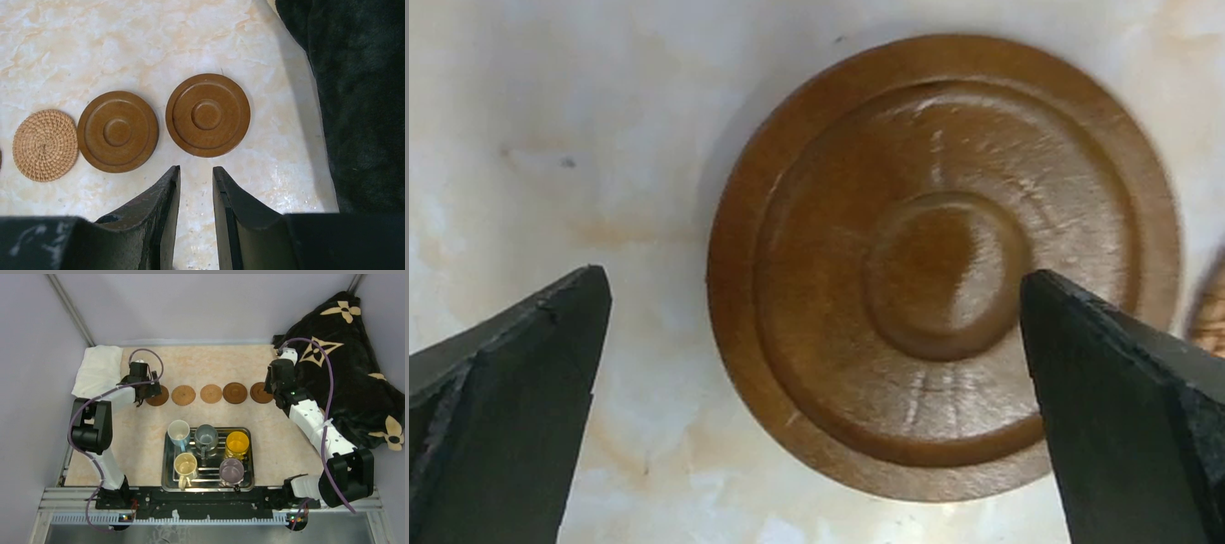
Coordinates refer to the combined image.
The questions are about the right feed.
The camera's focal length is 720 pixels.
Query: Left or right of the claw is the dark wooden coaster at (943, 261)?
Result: right
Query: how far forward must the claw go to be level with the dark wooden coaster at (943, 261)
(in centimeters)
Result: 1.4
